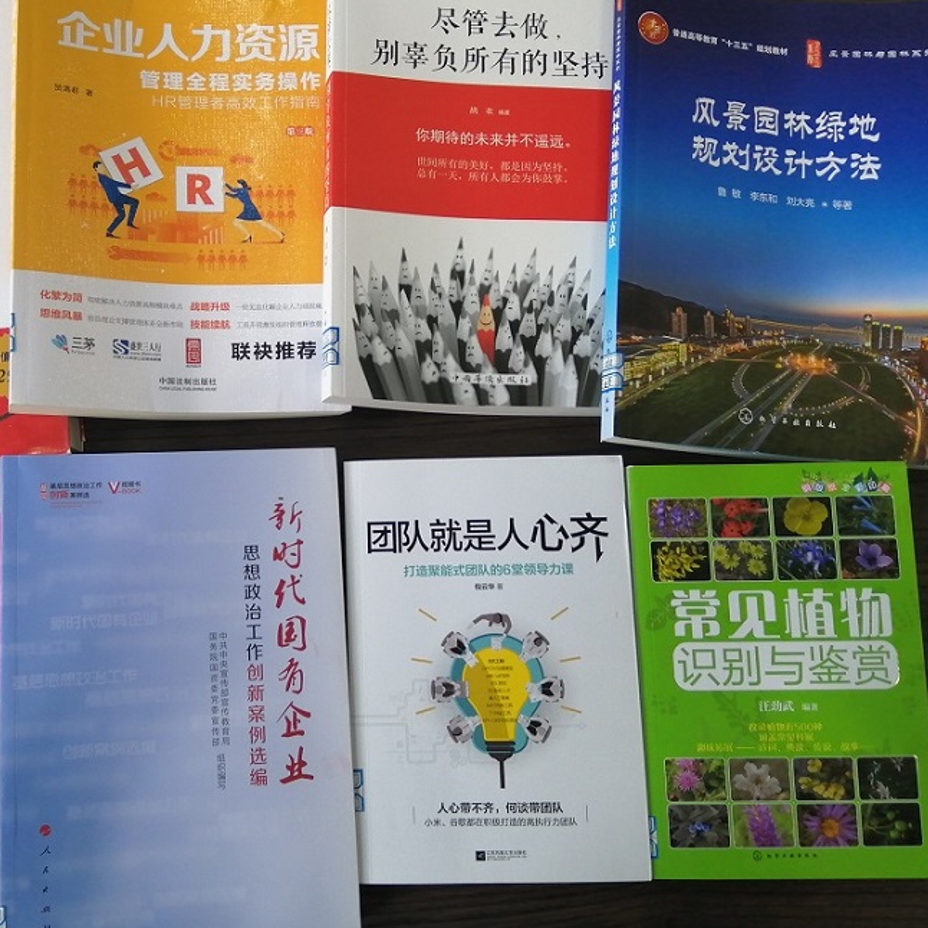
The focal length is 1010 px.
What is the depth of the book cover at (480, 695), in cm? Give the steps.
Endpoints: (497, 458), (497, 883)
True size ≈ 21.9 cm
Size in the image = 883 - 458 = 425 px
Distance from the camera = focal length × true size / size in the image = 1010 × 21.9 / 425 = 52.0 cm
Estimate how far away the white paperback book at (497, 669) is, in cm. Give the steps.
Endpoints: (497, 457), (497, 884)
True size ≈ 22.0 cm
Size in the image = 884 - 457 = 427 px
Distance from the camera = focal length × true size / size in the image = 1010 × 22.0 / 427 = 52.0 cm
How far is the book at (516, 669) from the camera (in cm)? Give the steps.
Endpoints: (498, 458), (498, 882)
True size ≈ 21.8 cm
Size in the image = 882 - 458 = 424 px
Distance from the camera = focal length × true size / size in the image = 1010 × 21.8 / 424 = 51.9 cm
